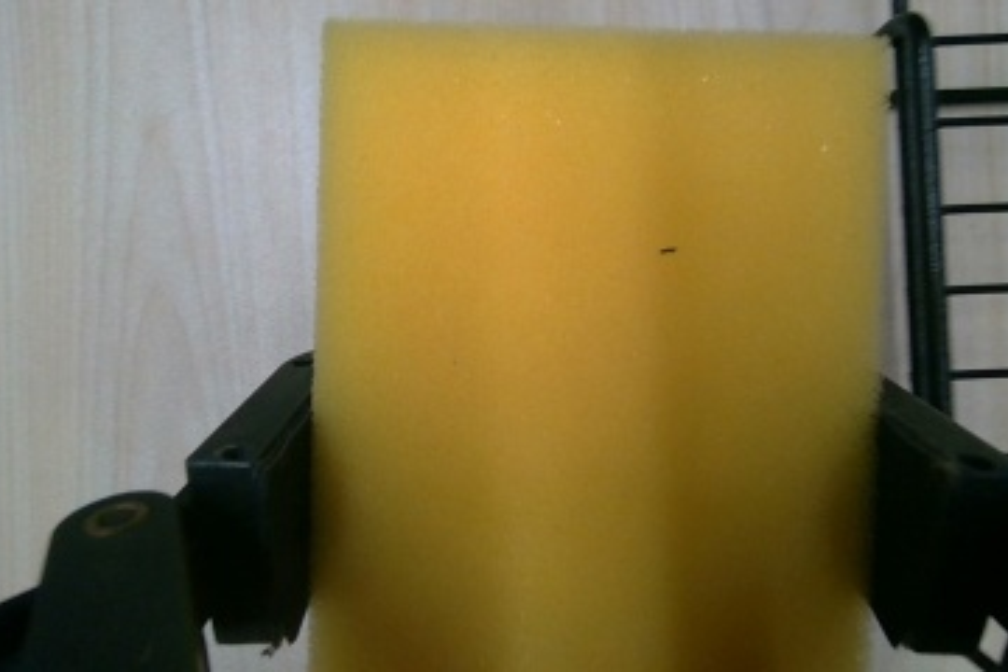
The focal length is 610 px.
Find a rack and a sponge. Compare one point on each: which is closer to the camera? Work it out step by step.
Rack: at (992, 211), depth ≈ 16.2 cm
Sponge: at (589, 348), depth ≈ 7.2 cm
Compare the depths: 7.2 < 16.2
Answer: sponge
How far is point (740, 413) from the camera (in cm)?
7.3
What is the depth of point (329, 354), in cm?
7.3
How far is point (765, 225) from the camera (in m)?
0.07
